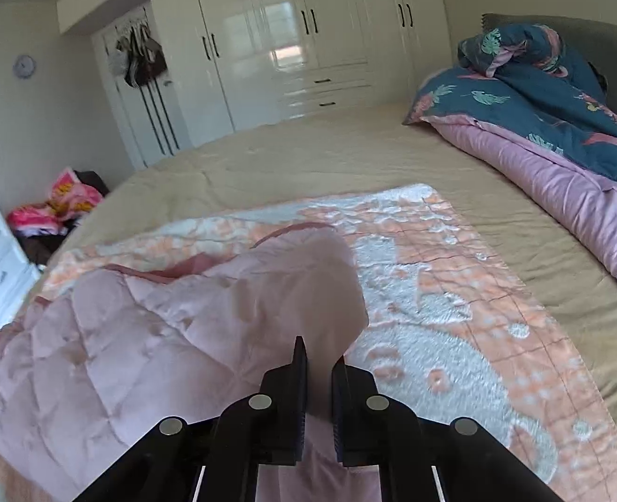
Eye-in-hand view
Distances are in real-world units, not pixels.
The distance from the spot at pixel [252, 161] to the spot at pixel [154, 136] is 253.4 cm.
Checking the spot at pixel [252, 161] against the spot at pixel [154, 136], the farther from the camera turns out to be the spot at pixel [154, 136].
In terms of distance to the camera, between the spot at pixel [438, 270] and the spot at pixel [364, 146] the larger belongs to the spot at pixel [364, 146].
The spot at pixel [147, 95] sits 236.8 cm from the camera.
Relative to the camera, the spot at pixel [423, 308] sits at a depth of 29.7 cm.
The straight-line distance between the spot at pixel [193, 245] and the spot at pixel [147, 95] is 290.5 cm.
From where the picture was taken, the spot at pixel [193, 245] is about 49.7 cm away.
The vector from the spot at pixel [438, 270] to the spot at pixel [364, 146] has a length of 58.5 cm.
